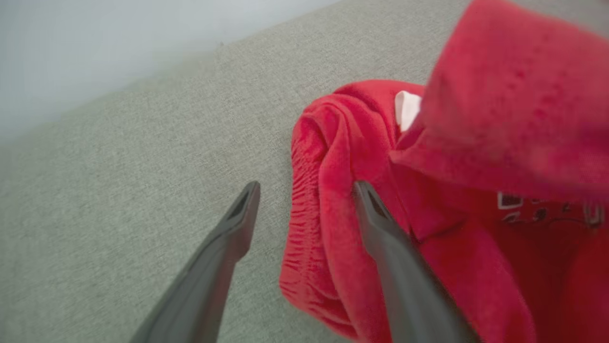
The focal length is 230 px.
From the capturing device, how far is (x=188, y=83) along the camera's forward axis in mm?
200

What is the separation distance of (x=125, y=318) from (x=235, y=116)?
14.5cm

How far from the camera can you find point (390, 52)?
0.21 m

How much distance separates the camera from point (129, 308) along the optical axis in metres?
0.12

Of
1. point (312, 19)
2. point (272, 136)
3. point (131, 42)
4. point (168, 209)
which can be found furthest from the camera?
point (131, 42)

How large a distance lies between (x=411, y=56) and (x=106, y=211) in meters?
0.27

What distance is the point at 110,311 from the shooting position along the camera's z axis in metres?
0.12

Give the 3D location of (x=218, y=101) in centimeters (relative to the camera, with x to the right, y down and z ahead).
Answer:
(-7.1, -6.7, 18.6)

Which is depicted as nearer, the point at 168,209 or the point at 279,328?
the point at 279,328

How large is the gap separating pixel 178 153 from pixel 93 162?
2.59 inches

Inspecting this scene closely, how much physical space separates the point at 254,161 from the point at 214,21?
0.944 ft

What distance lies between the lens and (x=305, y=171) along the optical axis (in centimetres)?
13.0

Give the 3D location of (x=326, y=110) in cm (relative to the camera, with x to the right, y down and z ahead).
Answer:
(1.2, -4.1, 13.0)

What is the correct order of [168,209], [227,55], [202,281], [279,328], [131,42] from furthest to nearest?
[131,42] > [227,55] > [168,209] > [279,328] > [202,281]

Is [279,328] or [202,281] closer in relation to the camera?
[202,281]

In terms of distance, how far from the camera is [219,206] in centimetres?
14.3

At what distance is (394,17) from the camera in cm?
23.9

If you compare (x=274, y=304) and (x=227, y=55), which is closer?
(x=274, y=304)

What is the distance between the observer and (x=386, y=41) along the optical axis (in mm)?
218

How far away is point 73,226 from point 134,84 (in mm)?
136

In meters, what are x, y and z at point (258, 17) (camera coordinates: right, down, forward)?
(-0.073, -0.256, 0.348)

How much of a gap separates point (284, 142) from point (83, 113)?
0.18 m

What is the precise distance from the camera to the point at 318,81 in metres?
0.19
